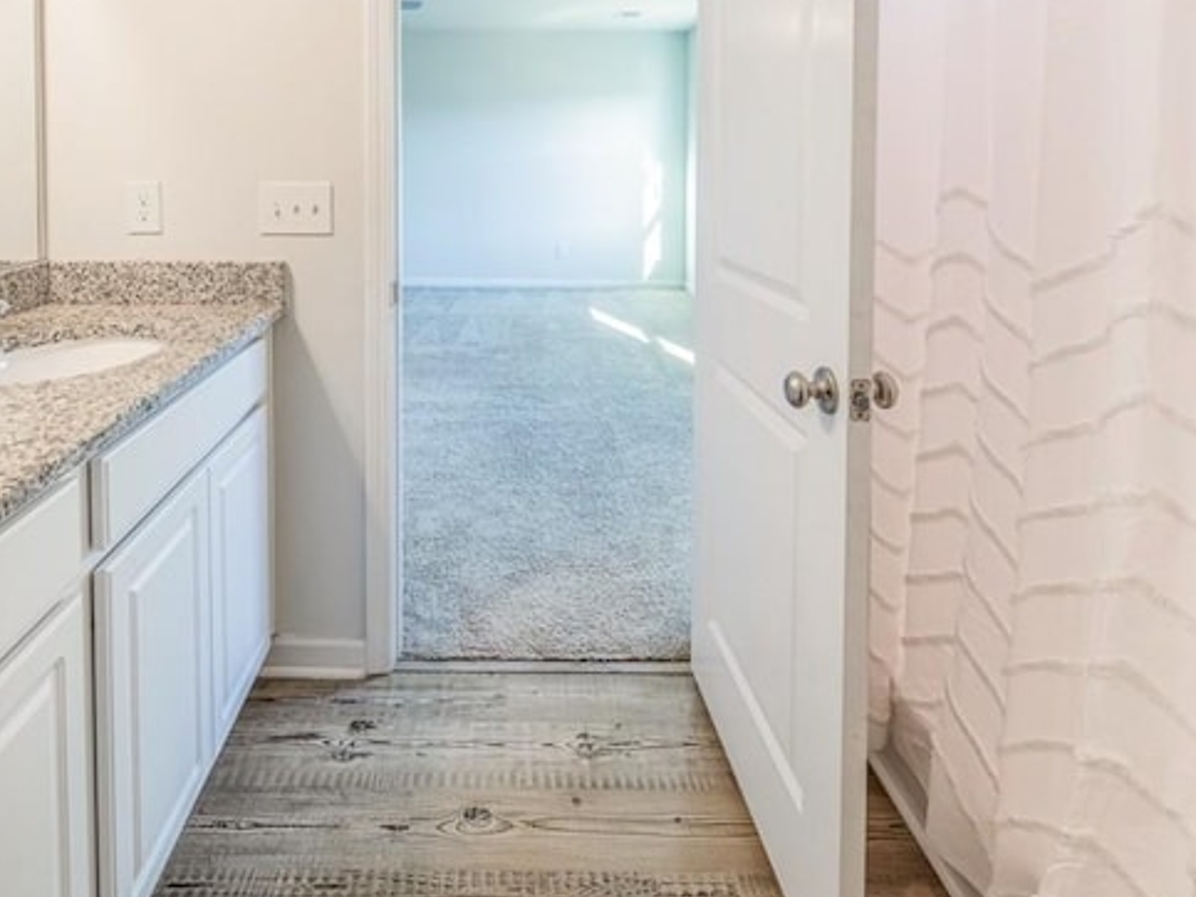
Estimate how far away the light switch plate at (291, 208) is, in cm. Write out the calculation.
Edges: (258, 208), (333, 208)
Real span ≈ 15.9 cm
Apparent span = 333 − 258 = 75 px
Focal length ≈ 1390 px
Distance from the camera = focal length × real span / apparent span = 1390 × 15.9 / 75 = 294.7 cm
